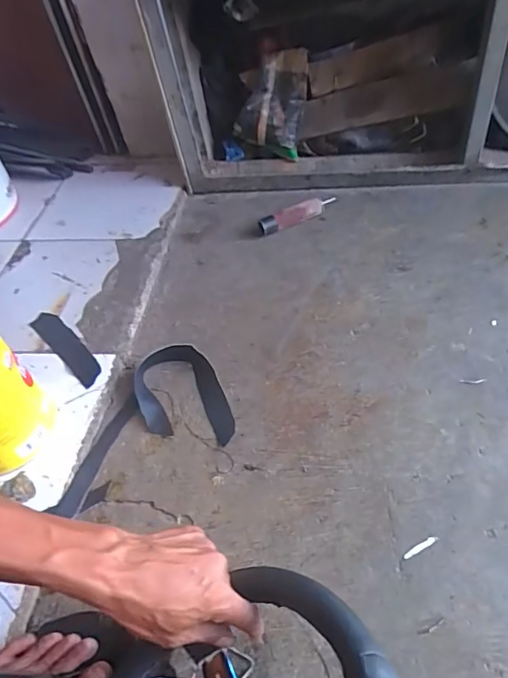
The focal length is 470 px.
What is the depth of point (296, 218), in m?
0.927
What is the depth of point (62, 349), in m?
0.759
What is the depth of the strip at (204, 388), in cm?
67.8
